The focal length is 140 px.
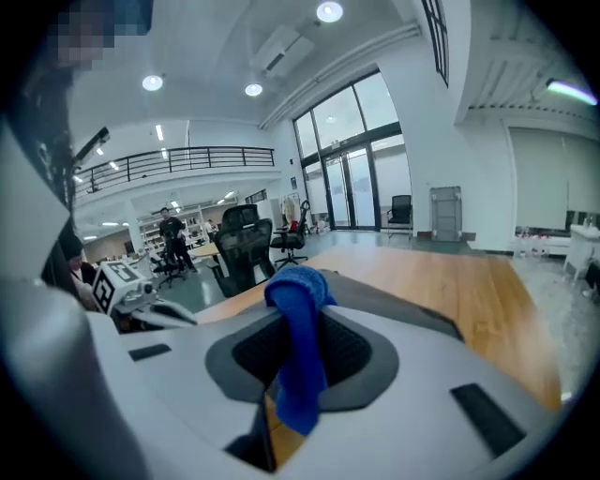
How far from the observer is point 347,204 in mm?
4334

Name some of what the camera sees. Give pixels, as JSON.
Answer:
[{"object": "cloth", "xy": [298, 320]}]

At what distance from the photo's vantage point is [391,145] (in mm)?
2911

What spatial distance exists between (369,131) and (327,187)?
2.187 meters

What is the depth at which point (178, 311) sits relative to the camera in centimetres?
17.4

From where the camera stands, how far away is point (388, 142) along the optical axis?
293.0 centimetres

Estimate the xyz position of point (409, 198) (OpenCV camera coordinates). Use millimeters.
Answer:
(2569, -880, 2831)

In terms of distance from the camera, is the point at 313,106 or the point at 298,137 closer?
the point at 313,106

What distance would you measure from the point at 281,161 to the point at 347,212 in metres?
3.457

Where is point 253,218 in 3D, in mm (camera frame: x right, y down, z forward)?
(-385, -132, 1101)

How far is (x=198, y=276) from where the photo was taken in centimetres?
277.4

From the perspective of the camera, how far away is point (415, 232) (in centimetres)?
278.2

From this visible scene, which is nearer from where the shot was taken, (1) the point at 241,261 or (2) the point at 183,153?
(1) the point at 241,261

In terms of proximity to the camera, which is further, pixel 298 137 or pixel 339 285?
pixel 298 137

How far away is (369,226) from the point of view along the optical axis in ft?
13.040

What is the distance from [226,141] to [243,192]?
264.4 centimetres

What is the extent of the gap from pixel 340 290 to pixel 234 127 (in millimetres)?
6738

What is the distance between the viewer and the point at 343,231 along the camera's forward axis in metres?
4.634
